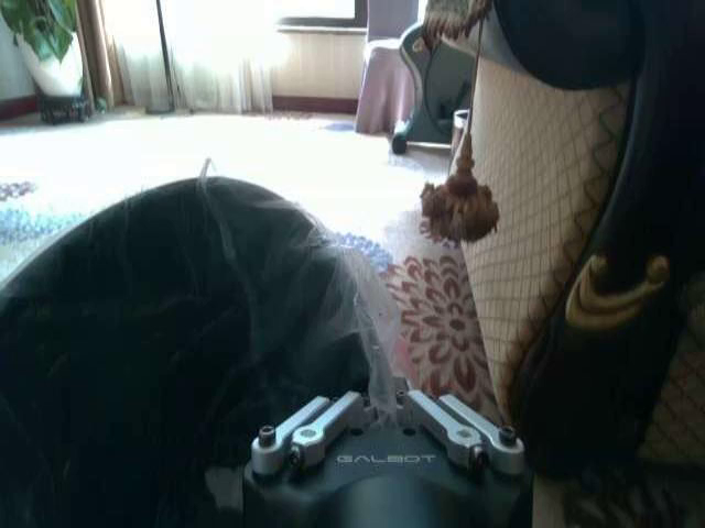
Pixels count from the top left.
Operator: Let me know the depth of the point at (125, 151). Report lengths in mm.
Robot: That's 1983 mm.
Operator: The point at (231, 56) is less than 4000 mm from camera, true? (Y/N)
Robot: Y
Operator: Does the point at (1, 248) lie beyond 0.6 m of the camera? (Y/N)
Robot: Y
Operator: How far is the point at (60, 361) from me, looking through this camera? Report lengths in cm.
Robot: Around 19.5 cm.
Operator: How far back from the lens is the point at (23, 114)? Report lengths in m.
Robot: About 2.614 m.
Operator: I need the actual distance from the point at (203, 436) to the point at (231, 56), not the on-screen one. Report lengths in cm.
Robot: It comes to 304.2 cm.
